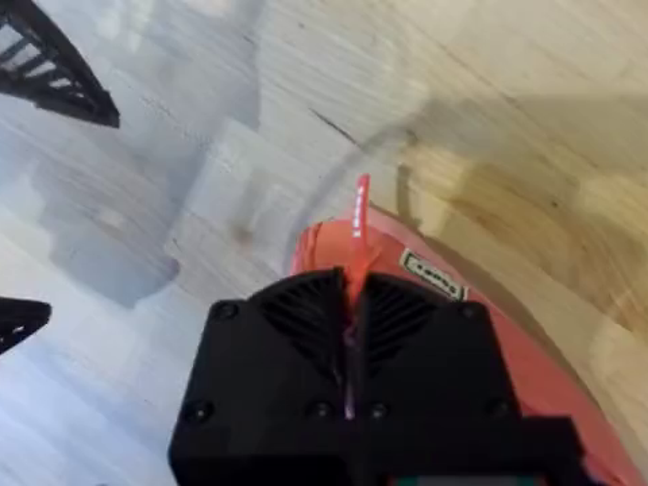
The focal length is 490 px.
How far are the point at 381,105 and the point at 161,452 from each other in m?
0.268

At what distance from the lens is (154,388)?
0.332m

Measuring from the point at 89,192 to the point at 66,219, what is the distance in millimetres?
25

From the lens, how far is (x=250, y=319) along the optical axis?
0.165 m

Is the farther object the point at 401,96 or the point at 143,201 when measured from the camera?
the point at 143,201

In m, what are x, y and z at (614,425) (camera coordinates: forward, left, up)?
(0.272, -0.163, -0.103)

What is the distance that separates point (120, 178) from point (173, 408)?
153 millimetres

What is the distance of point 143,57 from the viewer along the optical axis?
0.949 feet

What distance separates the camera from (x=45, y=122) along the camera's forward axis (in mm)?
311

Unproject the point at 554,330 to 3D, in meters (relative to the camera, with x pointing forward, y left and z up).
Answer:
(0.269, -0.127, -0.048)

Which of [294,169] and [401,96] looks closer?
[401,96]

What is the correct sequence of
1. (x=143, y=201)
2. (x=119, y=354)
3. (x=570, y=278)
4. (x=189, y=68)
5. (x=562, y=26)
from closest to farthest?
(x=562, y=26)
(x=570, y=278)
(x=189, y=68)
(x=143, y=201)
(x=119, y=354)

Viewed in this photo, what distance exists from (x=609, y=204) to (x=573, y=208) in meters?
0.018

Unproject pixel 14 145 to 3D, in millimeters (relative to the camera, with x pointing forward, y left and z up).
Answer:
(319, 195, 62)

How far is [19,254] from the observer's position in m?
0.334

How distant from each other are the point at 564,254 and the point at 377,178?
0.357 ft

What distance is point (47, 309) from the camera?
0.223m

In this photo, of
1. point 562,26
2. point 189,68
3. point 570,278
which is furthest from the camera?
point 189,68

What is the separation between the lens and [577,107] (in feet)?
0.802

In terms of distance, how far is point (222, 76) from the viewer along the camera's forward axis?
0.281m

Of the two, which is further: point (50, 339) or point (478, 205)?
point (50, 339)

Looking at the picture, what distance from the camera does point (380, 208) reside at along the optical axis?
276 millimetres
